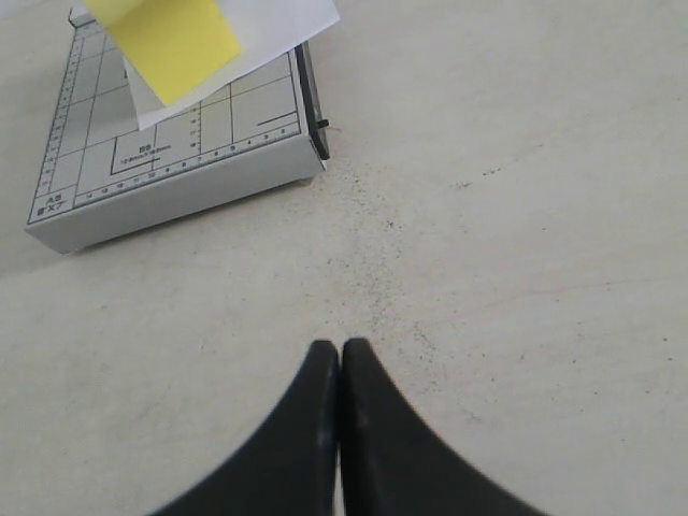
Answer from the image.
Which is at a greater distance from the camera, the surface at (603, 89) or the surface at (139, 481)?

The surface at (603, 89).

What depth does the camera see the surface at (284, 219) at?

Approximately 30.4 cm.

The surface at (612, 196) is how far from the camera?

Approximately 25.1 cm.

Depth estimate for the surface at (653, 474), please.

Approximately 19.0 cm.

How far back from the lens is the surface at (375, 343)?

Approximately 24.7 cm.

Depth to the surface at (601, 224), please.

Approximately 24.5 cm.

